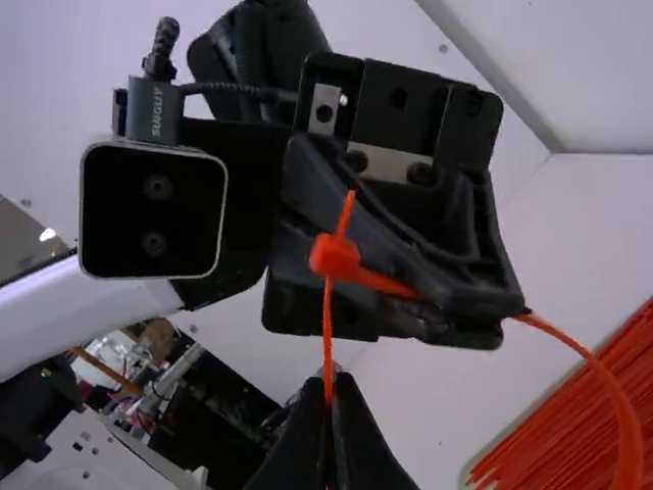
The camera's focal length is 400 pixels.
Question: Which is farther out, pixel column 107, row 16 or pixel column 209, row 50? Tell me briefly.
Answer: Probably pixel column 107, row 16.

Question: When you look at this picture and think about how far things are from the camera, which would you say is nearer, pixel column 623, row 85 or pixel column 357, row 48? Answer in a sentence.
Answer: The nearer one is pixel column 623, row 85.

Question: Find the real distance, not the image one, between pixel column 357, row 48 and pixel column 53, row 157. In inches, please. Answer in a sentence.
Answer: That's roughly 22.5 inches.

